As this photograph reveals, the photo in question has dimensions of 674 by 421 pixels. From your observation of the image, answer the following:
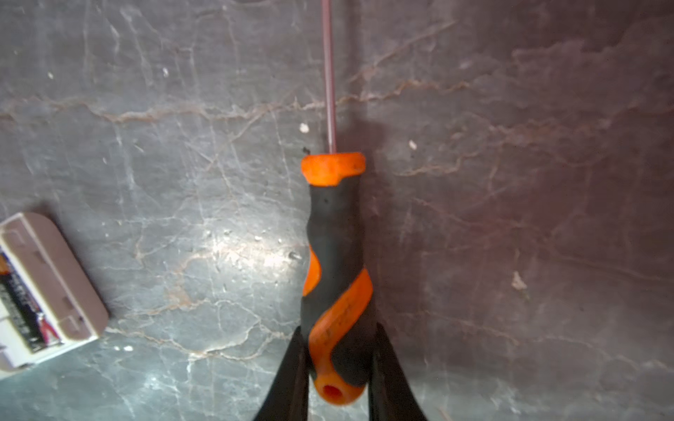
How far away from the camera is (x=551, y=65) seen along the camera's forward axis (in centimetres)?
7.4

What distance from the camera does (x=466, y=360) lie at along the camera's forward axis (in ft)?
0.32

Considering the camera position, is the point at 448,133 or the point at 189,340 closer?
the point at 448,133

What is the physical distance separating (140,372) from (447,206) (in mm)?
155

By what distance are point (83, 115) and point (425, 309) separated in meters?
0.15

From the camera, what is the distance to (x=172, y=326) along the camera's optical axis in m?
0.11

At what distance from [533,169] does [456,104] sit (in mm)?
34

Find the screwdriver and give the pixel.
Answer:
(336,262)

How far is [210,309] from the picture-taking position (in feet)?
0.34

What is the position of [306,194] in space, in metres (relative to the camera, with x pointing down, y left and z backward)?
(-0.003, 0.010, -0.089)

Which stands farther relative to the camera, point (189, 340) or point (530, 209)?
point (189, 340)

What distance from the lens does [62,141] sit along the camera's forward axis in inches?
3.71

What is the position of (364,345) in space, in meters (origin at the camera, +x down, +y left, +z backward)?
(0.040, -0.010, -0.072)

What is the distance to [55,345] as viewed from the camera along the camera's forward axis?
0.10 metres

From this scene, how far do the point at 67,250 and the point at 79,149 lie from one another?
42 mm

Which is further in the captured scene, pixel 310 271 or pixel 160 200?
pixel 160 200

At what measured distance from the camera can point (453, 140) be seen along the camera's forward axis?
8.1 cm

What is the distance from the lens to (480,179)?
83 millimetres
